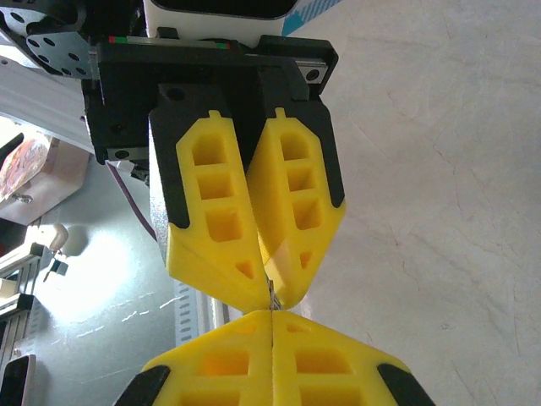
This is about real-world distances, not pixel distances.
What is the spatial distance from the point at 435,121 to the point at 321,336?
0.38 m

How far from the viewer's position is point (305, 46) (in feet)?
0.45

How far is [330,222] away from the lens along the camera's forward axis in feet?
0.37

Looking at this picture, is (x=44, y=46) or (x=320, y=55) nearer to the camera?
(x=320, y=55)

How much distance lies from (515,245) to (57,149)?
31.99 inches

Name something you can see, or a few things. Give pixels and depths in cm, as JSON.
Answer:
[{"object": "key", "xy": [270, 292], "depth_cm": 10.3}]

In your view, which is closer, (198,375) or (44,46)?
(198,375)

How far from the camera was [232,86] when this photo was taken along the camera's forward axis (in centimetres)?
11.9

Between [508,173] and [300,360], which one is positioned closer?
[300,360]

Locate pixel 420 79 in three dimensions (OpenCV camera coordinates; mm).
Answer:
(193, -156, 414)

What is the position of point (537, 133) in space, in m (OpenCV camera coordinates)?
(0.266, -0.070, 0.324)

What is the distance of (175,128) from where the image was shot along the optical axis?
0.327ft

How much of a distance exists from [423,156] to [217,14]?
32.0cm

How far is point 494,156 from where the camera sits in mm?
335

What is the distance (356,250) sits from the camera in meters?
0.37

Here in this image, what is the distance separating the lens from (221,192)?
10.6 cm

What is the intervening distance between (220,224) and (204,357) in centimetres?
4.2

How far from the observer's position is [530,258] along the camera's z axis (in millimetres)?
288
